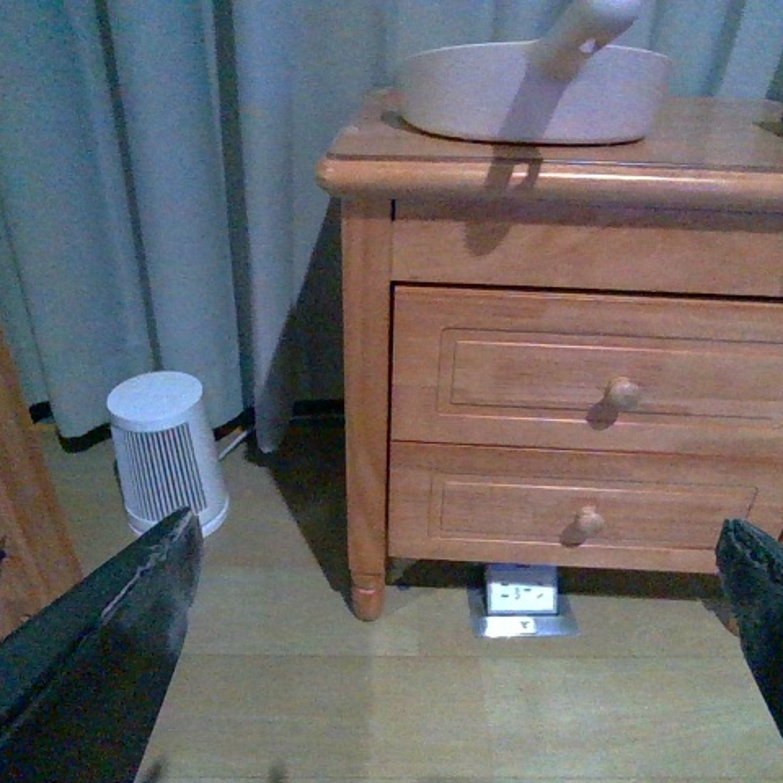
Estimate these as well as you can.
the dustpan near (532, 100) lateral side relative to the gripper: Right.
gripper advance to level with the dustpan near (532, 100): 16.0in.
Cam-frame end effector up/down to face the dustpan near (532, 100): Up.
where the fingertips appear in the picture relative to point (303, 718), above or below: Above.
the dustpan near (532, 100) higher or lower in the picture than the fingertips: Higher.
